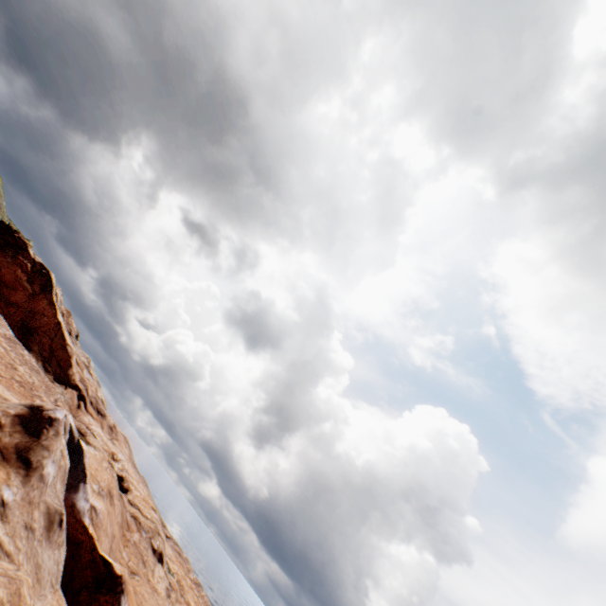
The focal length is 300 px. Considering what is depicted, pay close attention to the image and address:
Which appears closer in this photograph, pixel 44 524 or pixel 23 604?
pixel 23 604

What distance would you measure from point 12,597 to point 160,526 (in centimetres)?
3123

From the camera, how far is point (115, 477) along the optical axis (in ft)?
97.1

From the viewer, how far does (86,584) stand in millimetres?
20859

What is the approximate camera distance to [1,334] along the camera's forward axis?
89.2 feet

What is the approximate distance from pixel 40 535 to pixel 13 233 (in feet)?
147

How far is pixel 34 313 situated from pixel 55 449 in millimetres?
31288

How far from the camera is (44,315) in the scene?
41531 mm

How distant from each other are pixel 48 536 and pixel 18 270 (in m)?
39.2

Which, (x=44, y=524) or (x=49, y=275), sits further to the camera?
(x=49, y=275)

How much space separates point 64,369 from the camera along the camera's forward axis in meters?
43.8

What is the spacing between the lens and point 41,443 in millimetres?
18312

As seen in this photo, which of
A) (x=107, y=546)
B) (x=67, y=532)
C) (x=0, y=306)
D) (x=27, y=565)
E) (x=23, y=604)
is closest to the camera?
(x=23, y=604)

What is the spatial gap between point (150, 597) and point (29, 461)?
19684 millimetres

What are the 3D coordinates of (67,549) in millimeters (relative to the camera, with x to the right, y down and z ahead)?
(-16696, 17502, 21500)

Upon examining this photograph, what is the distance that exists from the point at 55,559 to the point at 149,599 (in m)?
14.6

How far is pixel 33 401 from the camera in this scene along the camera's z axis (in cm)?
2428

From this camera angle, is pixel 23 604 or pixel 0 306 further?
pixel 0 306

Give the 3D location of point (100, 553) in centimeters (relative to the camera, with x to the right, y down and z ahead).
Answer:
(-1430, 1772, 2144)

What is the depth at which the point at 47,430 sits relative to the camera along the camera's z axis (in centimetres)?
1894

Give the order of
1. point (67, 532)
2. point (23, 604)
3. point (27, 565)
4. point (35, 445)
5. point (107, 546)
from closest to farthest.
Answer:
1. point (23, 604)
2. point (27, 565)
3. point (35, 445)
4. point (67, 532)
5. point (107, 546)

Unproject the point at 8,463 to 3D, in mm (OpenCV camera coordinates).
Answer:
(-15798, 8624, 16281)

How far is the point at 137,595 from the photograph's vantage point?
24797mm
